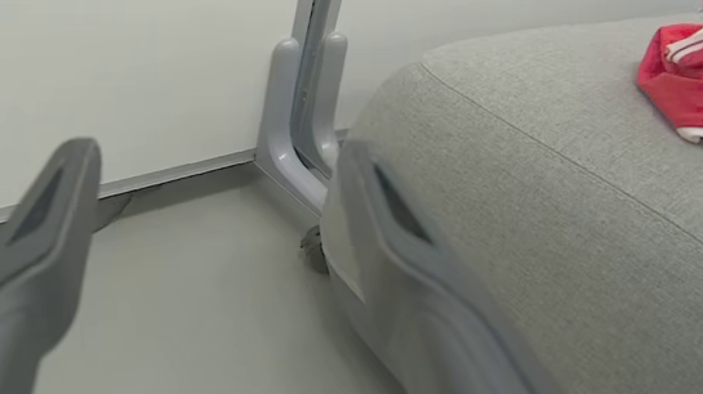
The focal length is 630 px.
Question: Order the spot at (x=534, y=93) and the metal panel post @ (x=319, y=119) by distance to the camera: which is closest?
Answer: The spot at (x=534, y=93)

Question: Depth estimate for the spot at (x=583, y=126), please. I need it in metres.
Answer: About 0.470 metres

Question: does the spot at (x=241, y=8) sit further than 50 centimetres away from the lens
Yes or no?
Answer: Yes

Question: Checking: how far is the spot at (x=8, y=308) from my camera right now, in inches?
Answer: About 2.8 inches

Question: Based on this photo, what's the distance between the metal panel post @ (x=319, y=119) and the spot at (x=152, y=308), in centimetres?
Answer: About 34.7 centimetres

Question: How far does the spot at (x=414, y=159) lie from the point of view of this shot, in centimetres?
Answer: About 52.8 centimetres

